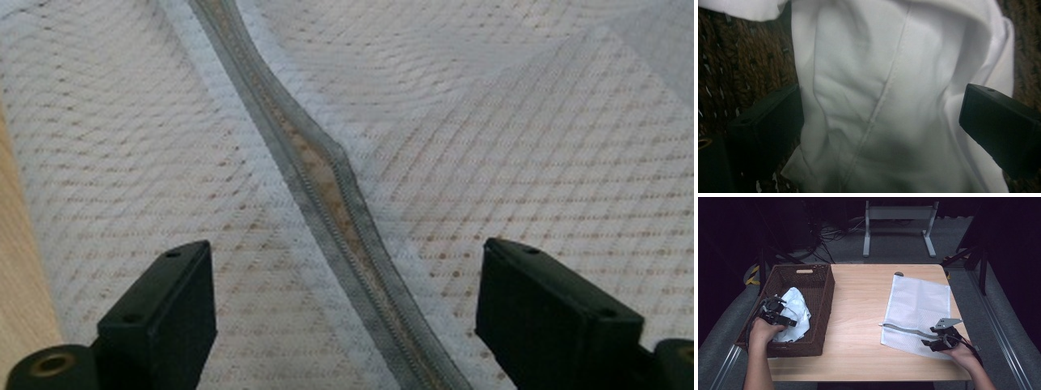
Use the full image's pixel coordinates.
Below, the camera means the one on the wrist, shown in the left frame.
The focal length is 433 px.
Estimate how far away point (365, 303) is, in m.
0.13
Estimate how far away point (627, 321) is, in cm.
6.5
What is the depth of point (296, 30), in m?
0.17
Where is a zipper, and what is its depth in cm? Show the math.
Pixel: (341, 211)
Endpoints: (325, 256), (375, 228)
Apparent span = sqrt((375 - 325)**2 + (256 - 228)**2) = 57 px
True span ~ 1.9 cm
Distance from the camera = focal length * true span / apparent span = 433 * 1.9 / 57 = 14.4 cm
